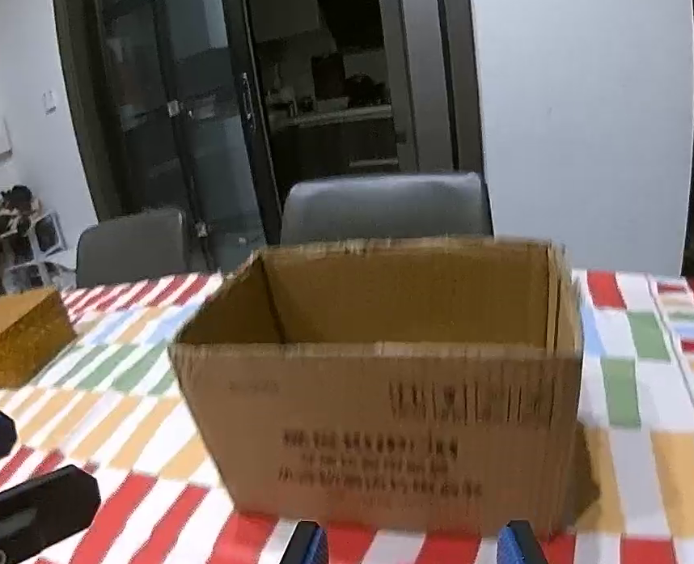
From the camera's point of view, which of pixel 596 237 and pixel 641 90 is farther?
pixel 596 237

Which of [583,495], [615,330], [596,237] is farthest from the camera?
[596,237]

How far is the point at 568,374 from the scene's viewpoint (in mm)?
210

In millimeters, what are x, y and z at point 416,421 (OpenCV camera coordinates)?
(35, 71, 247)

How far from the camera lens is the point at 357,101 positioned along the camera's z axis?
11.903 ft

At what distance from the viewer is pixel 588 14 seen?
1.066 meters

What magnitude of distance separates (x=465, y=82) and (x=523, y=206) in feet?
1.287

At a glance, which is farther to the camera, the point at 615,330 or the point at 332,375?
the point at 615,330

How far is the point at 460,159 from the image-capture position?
137.1 cm

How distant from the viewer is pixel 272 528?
1.063 ft

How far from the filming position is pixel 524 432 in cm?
23.0

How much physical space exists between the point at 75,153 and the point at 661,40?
208.7 cm

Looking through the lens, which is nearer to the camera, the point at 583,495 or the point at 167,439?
the point at 583,495

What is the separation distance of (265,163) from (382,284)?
1.415m

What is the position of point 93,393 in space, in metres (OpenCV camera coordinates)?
(-0.323, 0.121, 0.561)

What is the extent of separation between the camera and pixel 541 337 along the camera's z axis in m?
0.359

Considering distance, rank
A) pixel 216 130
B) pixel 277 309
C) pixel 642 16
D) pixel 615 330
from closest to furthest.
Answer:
pixel 277 309, pixel 615 330, pixel 642 16, pixel 216 130

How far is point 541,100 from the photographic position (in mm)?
1216

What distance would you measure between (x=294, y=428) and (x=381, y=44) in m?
3.588

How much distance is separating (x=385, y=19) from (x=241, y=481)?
62.11 inches

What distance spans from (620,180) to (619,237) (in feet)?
0.558

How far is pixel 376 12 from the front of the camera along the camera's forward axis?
321.2 cm

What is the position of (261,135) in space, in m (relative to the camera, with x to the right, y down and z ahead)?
(-0.297, -0.512, 1.659)
